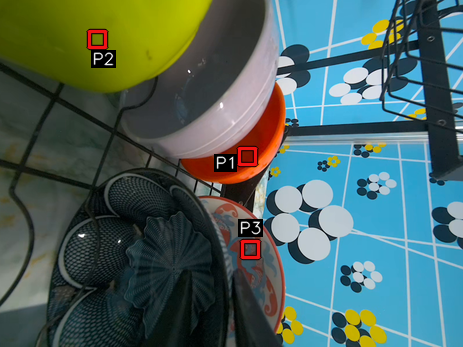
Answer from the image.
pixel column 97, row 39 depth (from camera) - 63 millimetres
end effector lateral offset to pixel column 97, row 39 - left: 36 millimetres
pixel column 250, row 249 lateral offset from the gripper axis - right: 39 millimetres
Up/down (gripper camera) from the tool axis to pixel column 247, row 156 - up
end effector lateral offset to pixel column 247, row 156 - right: 34 millimetres
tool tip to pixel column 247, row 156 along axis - 90 millimetres
